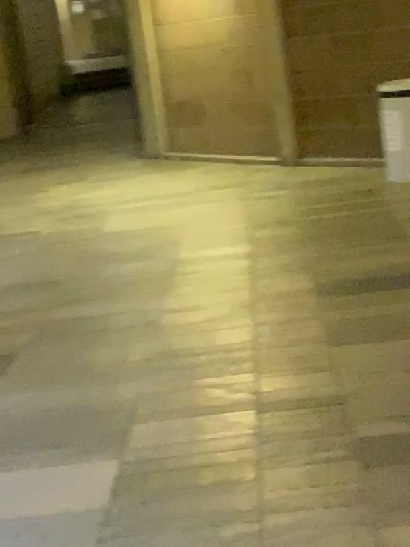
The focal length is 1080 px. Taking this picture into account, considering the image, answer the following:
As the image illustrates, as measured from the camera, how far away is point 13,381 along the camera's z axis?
176 inches

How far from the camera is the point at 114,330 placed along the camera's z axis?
4943 millimetres

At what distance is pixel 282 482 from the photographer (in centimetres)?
324

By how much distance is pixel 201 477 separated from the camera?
3.35 meters

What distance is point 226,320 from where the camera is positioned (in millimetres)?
4871
